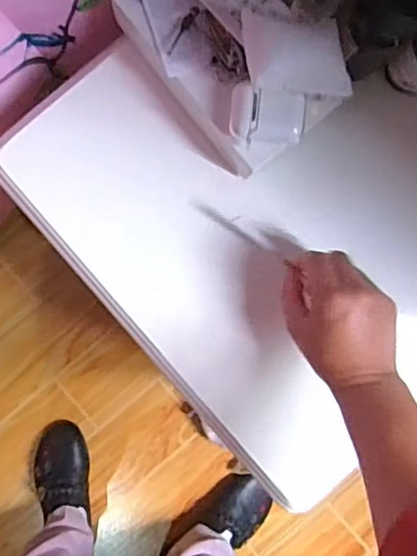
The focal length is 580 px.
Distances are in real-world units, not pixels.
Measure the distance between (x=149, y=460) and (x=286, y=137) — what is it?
747 mm

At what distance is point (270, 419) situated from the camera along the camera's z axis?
0.54 metres

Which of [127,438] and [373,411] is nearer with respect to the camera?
[373,411]

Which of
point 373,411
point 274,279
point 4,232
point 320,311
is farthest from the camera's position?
point 4,232

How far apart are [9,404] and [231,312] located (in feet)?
2.04

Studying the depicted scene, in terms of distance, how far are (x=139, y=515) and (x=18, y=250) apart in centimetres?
50.9

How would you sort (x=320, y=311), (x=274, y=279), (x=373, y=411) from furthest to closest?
1. (x=274, y=279)
2. (x=320, y=311)
3. (x=373, y=411)

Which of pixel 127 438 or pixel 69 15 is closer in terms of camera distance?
pixel 69 15

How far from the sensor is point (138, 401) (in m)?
1.03

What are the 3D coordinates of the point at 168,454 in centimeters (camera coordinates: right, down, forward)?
(-7.0, 31.1, 104.4)

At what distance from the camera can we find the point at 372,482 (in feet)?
1.35

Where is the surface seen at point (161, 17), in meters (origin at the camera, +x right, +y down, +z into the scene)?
(-0.037, -0.209, 0.457)

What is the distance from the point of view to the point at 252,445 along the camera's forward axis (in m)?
0.55

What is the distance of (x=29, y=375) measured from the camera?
3.320 ft

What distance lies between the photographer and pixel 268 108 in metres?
0.44

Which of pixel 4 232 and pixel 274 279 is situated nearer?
pixel 274 279

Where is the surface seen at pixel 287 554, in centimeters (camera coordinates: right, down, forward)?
(13.5, 47.4, 103.6)

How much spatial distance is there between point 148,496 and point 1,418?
29.3 cm

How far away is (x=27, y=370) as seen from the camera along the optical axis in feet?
3.32

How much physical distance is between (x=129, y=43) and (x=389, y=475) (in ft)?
1.32

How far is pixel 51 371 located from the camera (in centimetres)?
101.1

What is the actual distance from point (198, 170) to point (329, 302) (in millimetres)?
178

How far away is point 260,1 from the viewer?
1.454 ft
